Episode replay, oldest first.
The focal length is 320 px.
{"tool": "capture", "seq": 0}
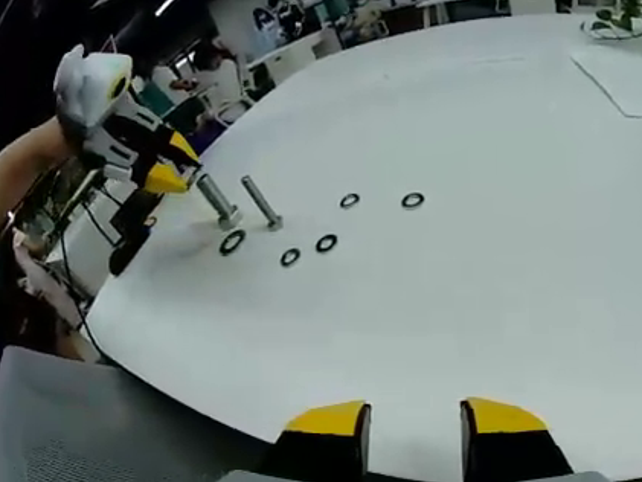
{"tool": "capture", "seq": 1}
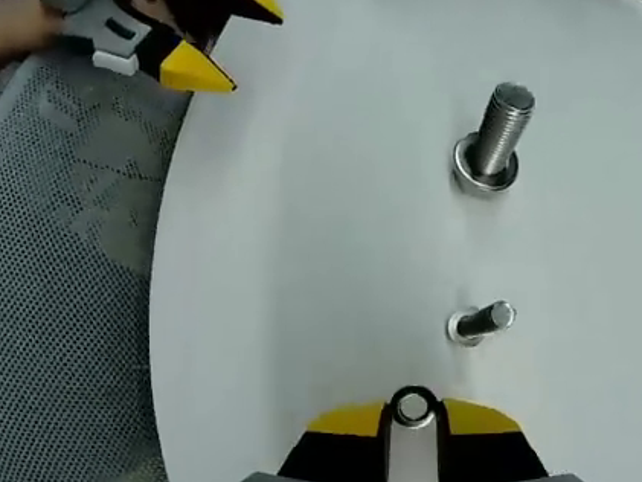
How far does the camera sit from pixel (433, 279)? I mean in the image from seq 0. Pixel (433, 279) sits about 19cm away.
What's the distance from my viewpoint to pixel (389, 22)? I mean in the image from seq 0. Depth: 419cm.
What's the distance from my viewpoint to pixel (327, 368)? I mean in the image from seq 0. Depth: 18cm.
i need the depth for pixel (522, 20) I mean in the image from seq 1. Roughly 22cm.
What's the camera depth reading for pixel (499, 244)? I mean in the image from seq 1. Roughly 15cm from the viewpoint.
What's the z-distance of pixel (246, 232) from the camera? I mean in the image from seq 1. The camera is 19cm from pixel (246, 232).
